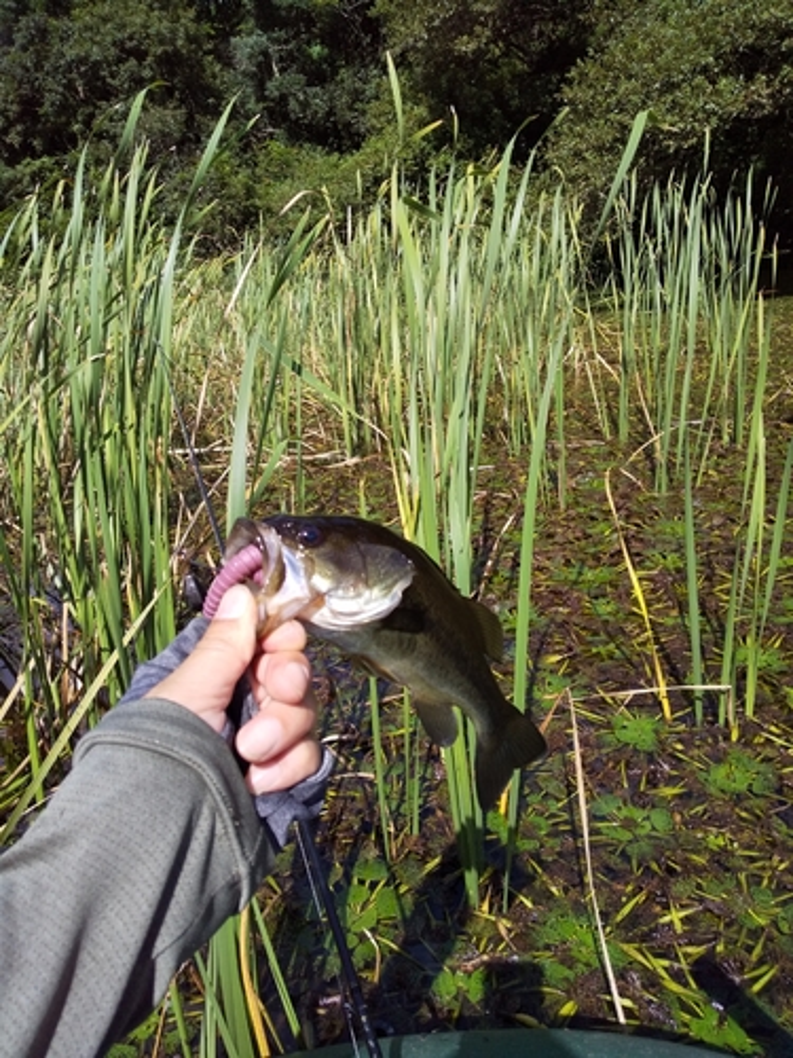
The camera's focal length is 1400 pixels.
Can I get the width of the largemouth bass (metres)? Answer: 0.064 meters.
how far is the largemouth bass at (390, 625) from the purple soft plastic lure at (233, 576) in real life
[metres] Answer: 0.097 meters.
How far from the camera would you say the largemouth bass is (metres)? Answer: 0.753 meters.
